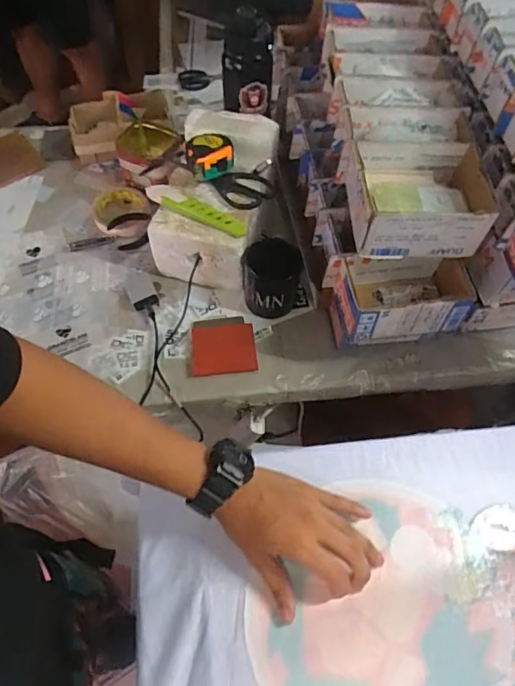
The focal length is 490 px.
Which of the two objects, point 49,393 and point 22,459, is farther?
point 22,459

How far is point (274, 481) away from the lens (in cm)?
45.3

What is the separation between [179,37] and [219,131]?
29.58 inches

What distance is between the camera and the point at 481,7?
2.095 feet

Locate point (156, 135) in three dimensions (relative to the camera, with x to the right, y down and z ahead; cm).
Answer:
(-17.8, -36.7, 85.9)

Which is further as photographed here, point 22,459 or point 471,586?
point 22,459

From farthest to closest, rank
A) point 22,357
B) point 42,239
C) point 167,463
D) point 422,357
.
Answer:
point 42,239 → point 422,357 → point 167,463 → point 22,357

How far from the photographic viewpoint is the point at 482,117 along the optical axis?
64.3 centimetres

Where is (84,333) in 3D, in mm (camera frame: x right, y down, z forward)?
(-258, -15, 740)

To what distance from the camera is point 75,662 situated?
0.560 metres

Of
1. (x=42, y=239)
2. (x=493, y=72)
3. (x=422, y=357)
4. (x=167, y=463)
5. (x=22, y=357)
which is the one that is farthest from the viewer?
(x=42, y=239)

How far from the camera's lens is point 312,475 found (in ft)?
1.650

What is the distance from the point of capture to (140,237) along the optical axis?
811 mm

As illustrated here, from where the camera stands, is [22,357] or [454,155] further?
[454,155]

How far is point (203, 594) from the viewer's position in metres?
0.452

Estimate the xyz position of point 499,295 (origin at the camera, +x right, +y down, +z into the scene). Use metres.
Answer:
(0.331, -0.065, 0.661)

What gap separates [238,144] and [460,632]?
67.8 cm

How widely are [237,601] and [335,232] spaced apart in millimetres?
478

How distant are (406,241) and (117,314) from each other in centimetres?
43.7

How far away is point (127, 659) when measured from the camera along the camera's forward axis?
1.076 m

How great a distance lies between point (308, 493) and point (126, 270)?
498mm

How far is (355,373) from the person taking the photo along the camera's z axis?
71.2cm

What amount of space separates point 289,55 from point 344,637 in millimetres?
902
